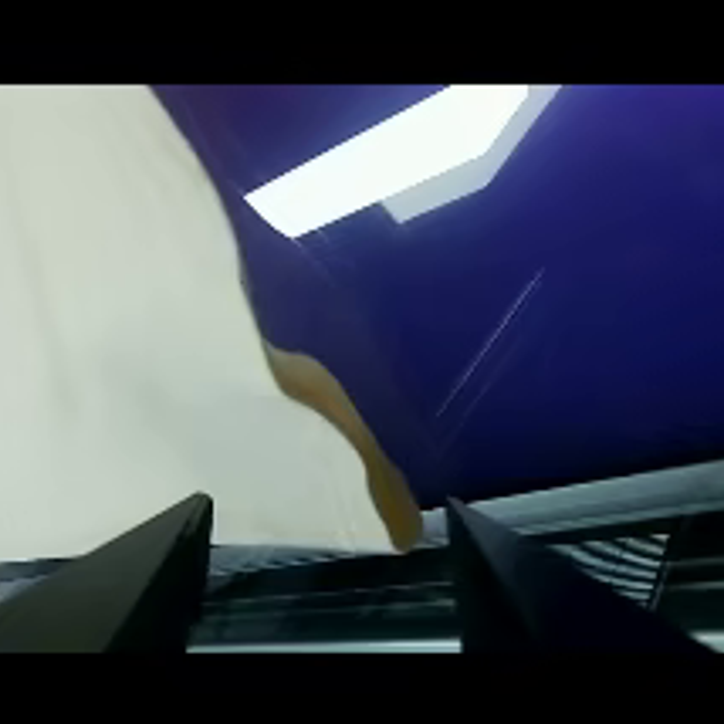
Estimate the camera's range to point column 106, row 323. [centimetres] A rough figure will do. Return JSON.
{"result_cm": 24}
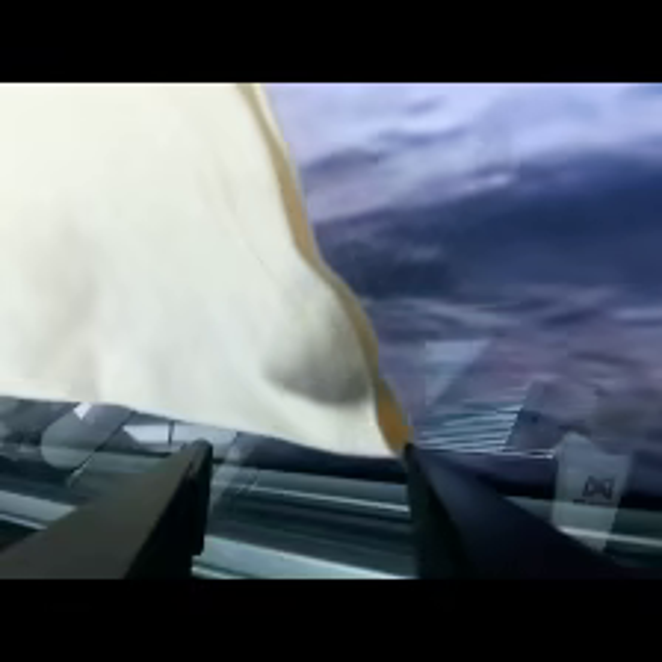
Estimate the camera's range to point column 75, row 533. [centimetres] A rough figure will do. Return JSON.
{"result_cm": 11}
